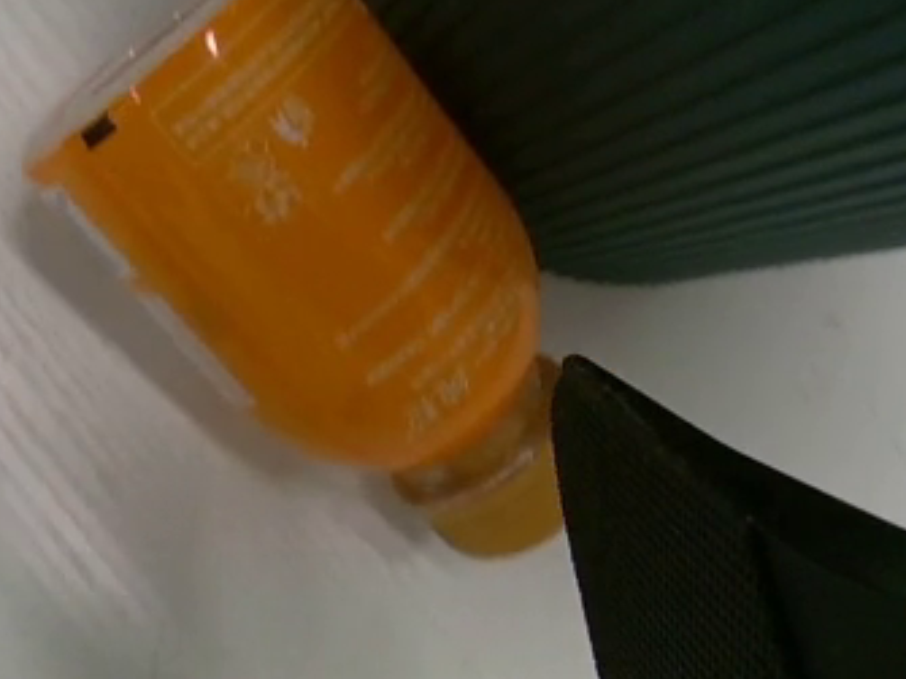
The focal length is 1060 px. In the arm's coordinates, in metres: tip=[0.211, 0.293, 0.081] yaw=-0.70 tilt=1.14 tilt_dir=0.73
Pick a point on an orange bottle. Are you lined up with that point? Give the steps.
Orange bottle: pixel (293, 206)
Where the gripper would land if lowered straight down: (209, 404)
Error right in the picture ≈ 0.005 m
Error up in the picture ≈ 0.027 m
Picture right, in the arm's axes = (cos(yaw), sin(yaw)) = (cos(-0.70), sin(-0.70)) = (0.765, -0.644)
Picture up, in the arm's axes = (-sin(yaw), cos(yaw)) = (0.644, 0.765)
Move = error right × picture right + error up × picture up = 0.005 × (0.765, -0.644) + 0.027 × (0.644, 0.765) = (0.021, 0.017) m
Goal = tip + move = (0.211, 0.293) + (0.021, 0.017) = (0.232, 0.310) m
Length of the move = √(0.021² + 0.017²) = 0.027 m
Lined up (within 0.02 m)? 0.027 ≥ 0.02, so no
